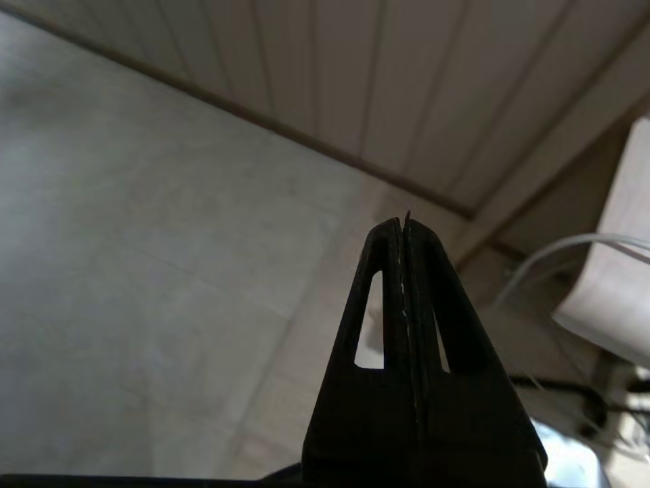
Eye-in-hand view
pixel (98, 367) observed depth: 1078 mm
camera-to-pixel (24, 75) distance: 1272 mm
foreground pick, pixel (7, 51) vs pixel (351, 423): Pixel (351, 423)
distance camera to pixel (296, 193): 1129 mm
distance from camera to pixel (15, 211): 1174 mm
depth of pixel (363, 196): 1130 mm
